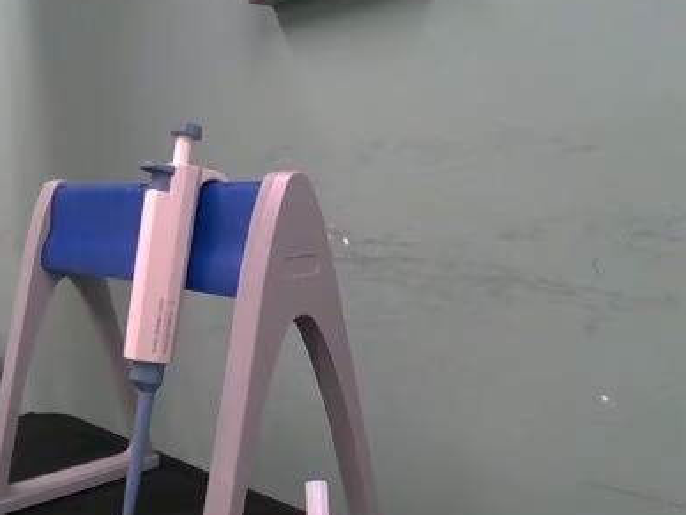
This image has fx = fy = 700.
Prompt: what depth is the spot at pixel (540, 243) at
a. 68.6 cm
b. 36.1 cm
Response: a.

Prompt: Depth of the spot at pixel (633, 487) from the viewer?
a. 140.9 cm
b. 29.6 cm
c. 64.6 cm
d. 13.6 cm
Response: c.

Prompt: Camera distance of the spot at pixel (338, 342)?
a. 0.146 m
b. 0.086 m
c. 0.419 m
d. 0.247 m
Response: c.

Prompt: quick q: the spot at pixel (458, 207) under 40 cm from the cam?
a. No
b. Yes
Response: a.

